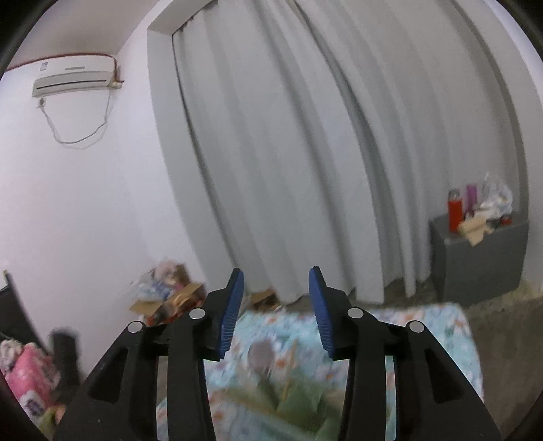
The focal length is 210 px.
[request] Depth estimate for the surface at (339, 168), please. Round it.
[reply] about 95 cm
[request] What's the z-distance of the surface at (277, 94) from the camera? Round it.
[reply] about 100 cm
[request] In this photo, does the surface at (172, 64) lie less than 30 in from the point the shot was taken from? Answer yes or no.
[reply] no
